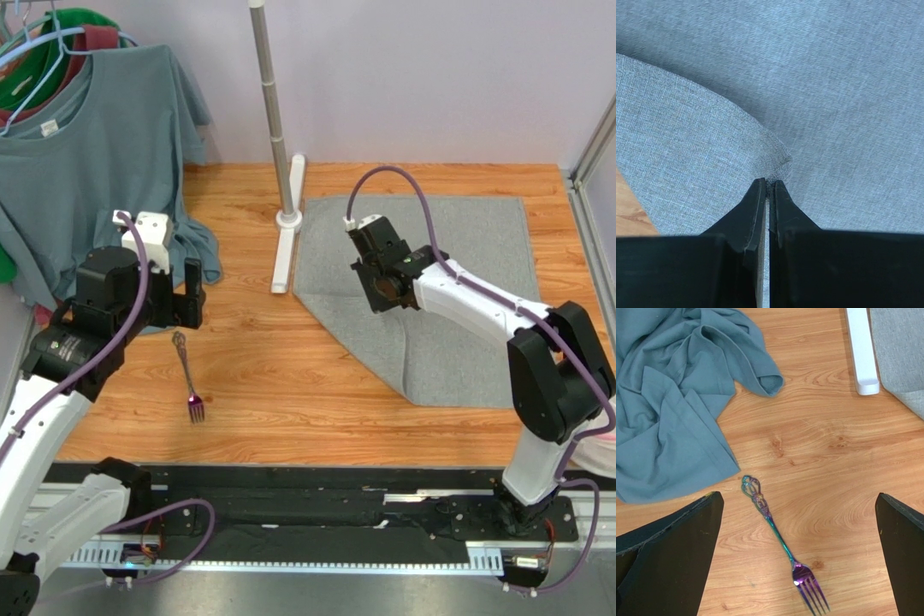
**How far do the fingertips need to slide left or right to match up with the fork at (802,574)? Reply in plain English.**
The side offset from the fingertips to the fork at (802,574) works out to 0.3 cm right.

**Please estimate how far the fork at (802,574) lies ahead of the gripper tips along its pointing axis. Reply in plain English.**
Measured along the approach axis, the fingertips are short of the fork at (802,574) by 4.2 cm.

